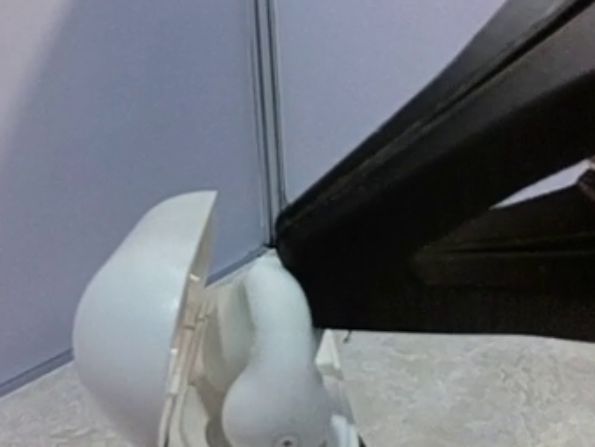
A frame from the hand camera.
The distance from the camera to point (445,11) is 0.78 metres.
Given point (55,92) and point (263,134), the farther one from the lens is point (263,134).
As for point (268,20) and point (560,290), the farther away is point (268,20).
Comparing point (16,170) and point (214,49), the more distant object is point (214,49).
